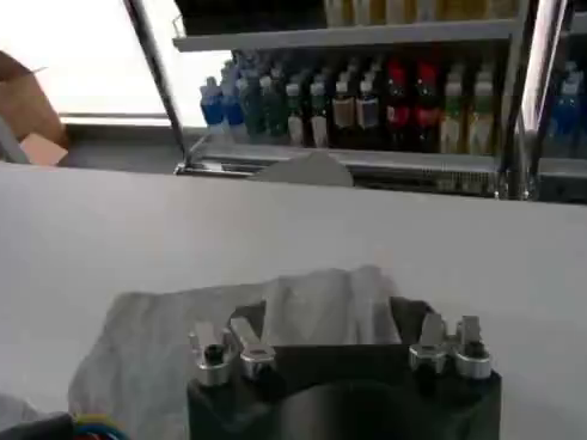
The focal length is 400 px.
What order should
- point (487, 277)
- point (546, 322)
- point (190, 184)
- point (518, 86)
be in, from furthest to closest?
1. point (518, 86)
2. point (190, 184)
3. point (487, 277)
4. point (546, 322)

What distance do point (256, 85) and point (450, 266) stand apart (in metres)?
1.038

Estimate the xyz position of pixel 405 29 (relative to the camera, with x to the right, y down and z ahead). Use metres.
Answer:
(0.259, -0.436, 0.895)

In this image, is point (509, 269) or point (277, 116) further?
point (277, 116)

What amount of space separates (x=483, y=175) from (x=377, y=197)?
2.614ft

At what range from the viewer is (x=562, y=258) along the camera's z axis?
22.7 cm

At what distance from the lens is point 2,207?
40.4cm

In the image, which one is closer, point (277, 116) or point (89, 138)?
point (277, 116)

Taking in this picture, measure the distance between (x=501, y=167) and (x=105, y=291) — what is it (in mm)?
944

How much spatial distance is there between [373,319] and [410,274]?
0.134 ft

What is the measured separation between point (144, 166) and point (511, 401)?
2216mm

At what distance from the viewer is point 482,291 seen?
0.722 feet

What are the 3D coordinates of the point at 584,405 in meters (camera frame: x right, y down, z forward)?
(0.129, 0.082, 0.163)

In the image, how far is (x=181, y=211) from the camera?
341mm

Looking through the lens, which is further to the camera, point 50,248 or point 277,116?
point 277,116

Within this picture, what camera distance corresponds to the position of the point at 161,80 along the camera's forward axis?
1170 millimetres

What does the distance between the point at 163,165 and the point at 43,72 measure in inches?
39.30

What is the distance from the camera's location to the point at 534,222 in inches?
9.99

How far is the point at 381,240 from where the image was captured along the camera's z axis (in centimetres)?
26.8

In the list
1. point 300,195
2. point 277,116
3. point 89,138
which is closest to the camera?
point 300,195

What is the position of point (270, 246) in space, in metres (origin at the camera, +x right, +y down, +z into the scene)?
(-0.016, 0.019, 0.285)

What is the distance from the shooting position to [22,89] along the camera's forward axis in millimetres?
2220

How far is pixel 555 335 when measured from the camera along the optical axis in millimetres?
191
